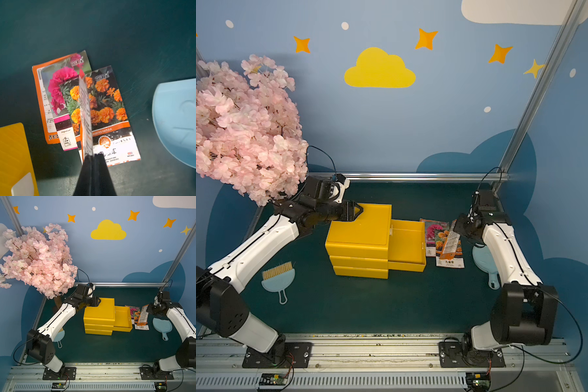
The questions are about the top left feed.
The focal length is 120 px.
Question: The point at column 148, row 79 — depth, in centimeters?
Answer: 24 centimeters

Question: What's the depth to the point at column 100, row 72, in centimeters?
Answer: 25 centimeters

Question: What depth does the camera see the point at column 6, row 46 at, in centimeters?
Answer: 29 centimeters

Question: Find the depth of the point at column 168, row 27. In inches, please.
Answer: 9 inches

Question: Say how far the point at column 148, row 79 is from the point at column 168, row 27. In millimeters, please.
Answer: 95 millimeters

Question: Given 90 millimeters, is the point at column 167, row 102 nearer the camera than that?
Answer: no

